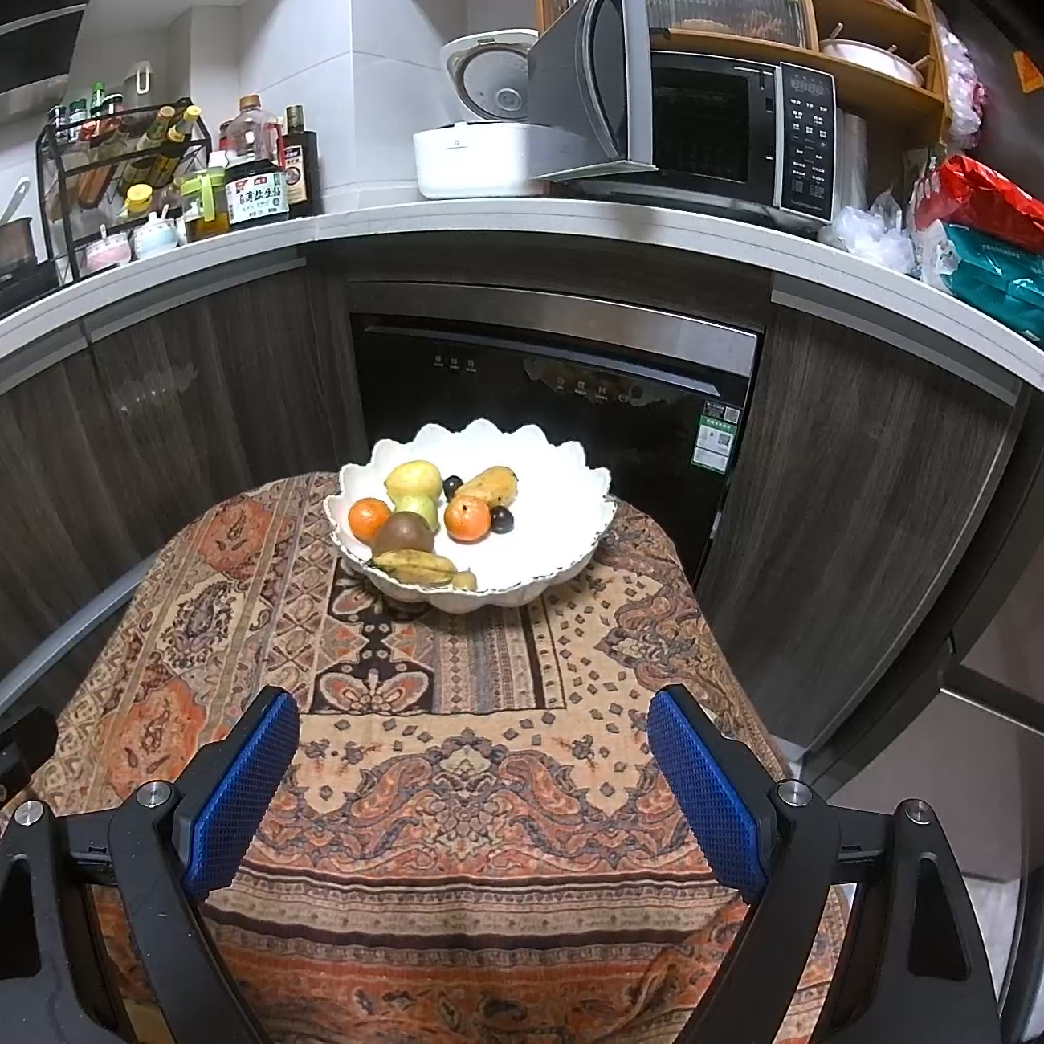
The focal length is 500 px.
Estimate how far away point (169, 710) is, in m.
0.363
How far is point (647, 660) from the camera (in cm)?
39.5
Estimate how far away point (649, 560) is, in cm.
49.2
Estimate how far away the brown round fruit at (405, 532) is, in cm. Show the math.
Real span ≈ 5.2 cm
Opposite edges: (374, 536), (430, 530)
Apparent span = √((430 - 374)² + (536 - 530)²) = 56 px
Depth = focal length × real span / apparent span = 500 × 5.2 / 56 = 46.4 cm
